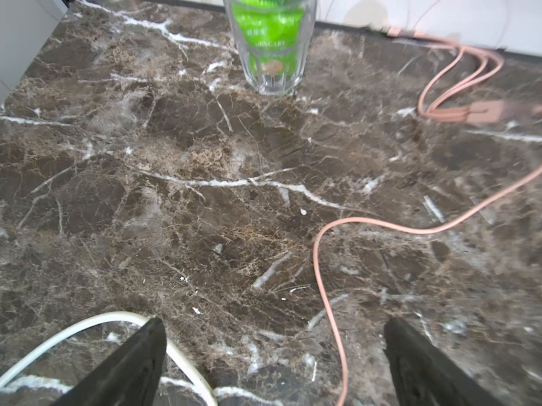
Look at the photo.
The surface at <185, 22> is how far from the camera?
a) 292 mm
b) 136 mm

a

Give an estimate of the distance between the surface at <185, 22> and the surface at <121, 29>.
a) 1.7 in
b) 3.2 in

b

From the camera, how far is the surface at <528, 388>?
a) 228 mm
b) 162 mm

b

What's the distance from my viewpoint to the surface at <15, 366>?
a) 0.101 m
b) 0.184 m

b

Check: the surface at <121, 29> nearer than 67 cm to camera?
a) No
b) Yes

b

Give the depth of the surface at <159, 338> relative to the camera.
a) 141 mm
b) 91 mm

b

